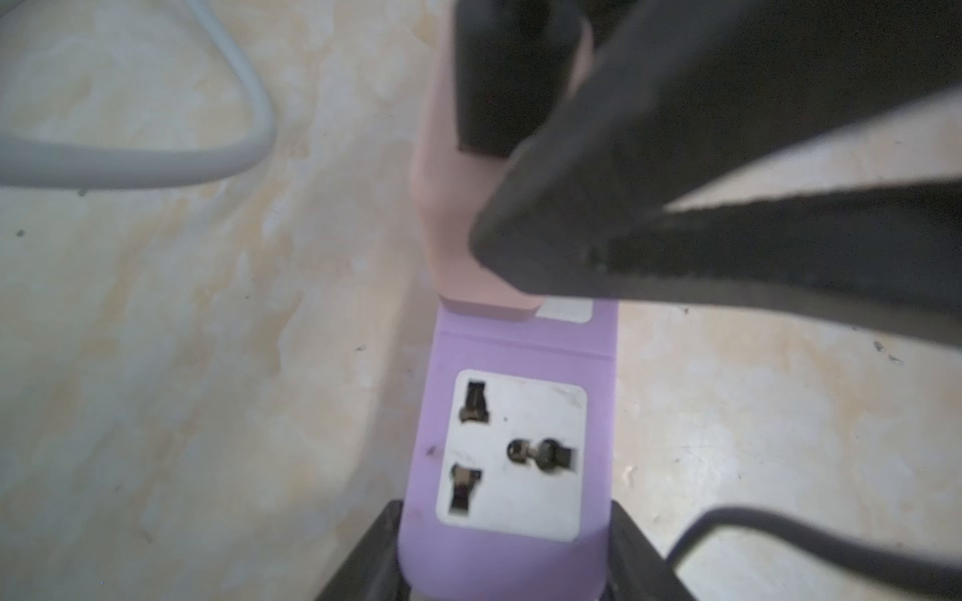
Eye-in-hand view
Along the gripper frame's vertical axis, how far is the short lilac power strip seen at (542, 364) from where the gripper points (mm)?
up: 42
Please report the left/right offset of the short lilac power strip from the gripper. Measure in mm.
right: 13
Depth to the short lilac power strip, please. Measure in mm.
78
